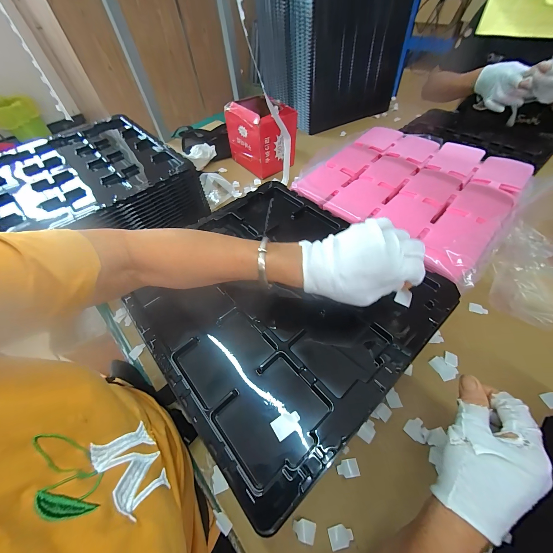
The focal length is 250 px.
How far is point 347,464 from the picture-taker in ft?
1.00

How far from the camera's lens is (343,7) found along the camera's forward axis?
643 mm

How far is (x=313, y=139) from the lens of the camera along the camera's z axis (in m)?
0.79

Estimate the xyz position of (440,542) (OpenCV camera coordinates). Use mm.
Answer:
(126, 203, 191)

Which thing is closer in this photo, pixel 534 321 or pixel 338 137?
pixel 534 321

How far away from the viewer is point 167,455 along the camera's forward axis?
0.26 metres

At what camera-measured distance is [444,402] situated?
334 millimetres

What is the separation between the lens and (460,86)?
28.23 inches

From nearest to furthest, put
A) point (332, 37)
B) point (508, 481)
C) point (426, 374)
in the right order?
point (508, 481) → point (426, 374) → point (332, 37)

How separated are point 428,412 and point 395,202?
12.31 inches

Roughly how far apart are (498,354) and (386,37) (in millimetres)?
888

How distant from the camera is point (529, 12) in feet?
0.62

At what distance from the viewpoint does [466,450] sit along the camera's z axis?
20.9 centimetres

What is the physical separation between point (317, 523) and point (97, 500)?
231 mm

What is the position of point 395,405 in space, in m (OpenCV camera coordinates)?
(0.162, 0.175, 0.338)

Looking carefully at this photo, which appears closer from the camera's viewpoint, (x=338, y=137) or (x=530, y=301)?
(x=530, y=301)

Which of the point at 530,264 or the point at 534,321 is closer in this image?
the point at 534,321

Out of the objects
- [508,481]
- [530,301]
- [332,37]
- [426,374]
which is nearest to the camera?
[508,481]

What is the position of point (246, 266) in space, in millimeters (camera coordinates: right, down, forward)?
(-32, -11, 268)

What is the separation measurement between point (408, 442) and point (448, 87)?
964 mm

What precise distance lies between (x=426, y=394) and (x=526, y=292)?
25.2 centimetres

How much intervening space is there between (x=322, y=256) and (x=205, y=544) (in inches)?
14.85

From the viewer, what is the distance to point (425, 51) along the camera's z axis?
4.526ft
